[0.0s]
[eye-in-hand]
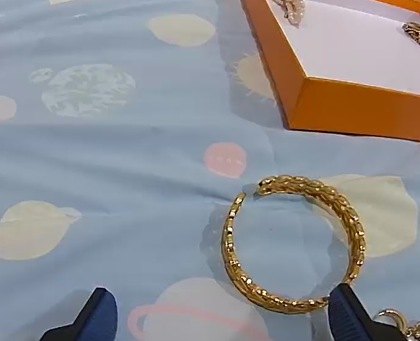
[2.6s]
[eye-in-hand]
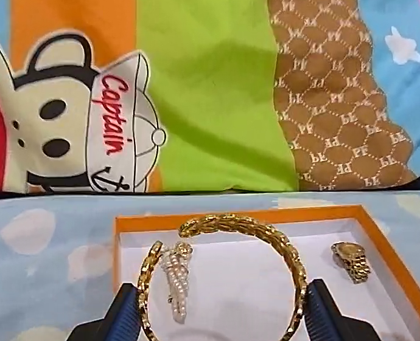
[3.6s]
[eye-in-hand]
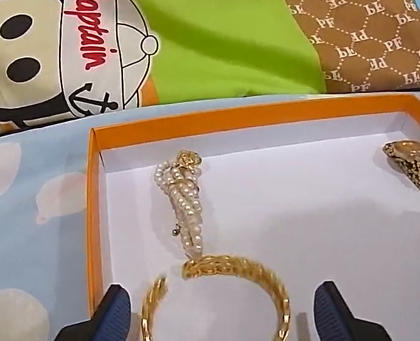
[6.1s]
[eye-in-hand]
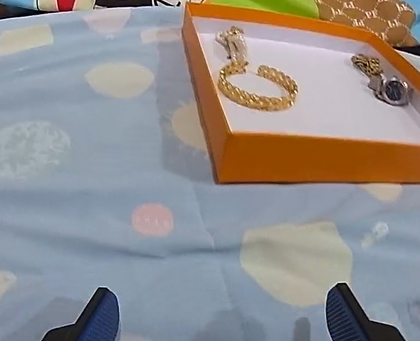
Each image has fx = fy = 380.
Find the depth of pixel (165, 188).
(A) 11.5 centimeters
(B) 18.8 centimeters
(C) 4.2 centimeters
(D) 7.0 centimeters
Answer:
(B) 18.8 centimeters
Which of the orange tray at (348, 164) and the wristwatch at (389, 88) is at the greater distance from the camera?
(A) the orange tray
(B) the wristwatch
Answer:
(B) the wristwatch
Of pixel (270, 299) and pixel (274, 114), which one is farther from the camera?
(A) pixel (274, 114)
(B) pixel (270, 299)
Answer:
(A) pixel (274, 114)
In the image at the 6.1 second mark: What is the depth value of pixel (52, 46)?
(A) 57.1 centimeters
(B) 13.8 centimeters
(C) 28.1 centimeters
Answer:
(C) 28.1 centimeters
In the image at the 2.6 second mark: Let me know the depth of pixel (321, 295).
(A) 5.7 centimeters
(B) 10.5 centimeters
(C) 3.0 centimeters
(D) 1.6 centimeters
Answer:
(B) 10.5 centimeters
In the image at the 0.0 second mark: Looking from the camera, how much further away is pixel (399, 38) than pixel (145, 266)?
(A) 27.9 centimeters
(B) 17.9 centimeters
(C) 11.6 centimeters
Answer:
(B) 17.9 centimeters
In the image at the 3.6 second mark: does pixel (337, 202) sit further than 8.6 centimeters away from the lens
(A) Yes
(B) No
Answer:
(A) Yes
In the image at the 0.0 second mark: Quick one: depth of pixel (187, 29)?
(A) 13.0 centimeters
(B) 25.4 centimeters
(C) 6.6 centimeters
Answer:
(B) 25.4 centimeters
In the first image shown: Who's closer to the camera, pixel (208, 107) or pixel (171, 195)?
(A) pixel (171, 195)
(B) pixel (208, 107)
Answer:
(A) pixel (171, 195)
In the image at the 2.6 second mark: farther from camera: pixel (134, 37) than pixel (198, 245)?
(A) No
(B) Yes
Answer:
(B) Yes
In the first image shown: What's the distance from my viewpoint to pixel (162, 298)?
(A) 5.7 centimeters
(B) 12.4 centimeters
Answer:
(B) 12.4 centimeters
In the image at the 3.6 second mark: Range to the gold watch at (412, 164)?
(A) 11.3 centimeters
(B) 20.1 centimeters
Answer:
(B) 20.1 centimeters
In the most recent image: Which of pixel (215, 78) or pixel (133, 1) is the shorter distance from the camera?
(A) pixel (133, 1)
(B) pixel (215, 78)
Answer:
(B) pixel (215, 78)
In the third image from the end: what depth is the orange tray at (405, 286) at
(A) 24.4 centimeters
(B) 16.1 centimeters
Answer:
(A) 24.4 centimeters
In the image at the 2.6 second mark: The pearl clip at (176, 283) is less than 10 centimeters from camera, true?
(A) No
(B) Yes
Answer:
(A) No
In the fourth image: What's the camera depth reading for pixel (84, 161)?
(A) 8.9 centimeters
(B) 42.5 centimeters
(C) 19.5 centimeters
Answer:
(C) 19.5 centimeters
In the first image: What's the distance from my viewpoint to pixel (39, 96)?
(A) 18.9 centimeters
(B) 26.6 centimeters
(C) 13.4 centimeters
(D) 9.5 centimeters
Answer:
(A) 18.9 centimeters
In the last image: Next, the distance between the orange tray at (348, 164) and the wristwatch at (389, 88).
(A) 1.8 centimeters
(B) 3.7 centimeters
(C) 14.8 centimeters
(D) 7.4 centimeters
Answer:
(C) 14.8 centimeters
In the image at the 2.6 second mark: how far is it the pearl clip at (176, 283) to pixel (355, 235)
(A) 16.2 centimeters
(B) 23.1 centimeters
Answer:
(A) 16.2 centimeters
